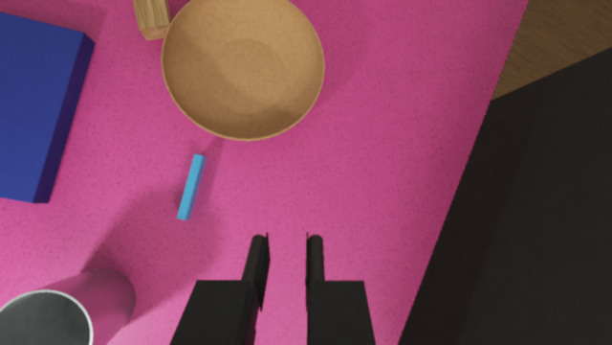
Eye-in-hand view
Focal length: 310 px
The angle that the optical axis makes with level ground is 80 deg.
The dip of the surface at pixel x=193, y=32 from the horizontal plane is 40 deg.
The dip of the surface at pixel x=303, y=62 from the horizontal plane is 33 deg.
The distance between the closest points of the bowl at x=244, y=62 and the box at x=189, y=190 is 1.1 inches.
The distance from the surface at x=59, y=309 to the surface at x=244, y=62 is 12.8 inches.
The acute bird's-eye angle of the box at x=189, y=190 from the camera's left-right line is 77 deg.
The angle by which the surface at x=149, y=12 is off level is 0 deg.
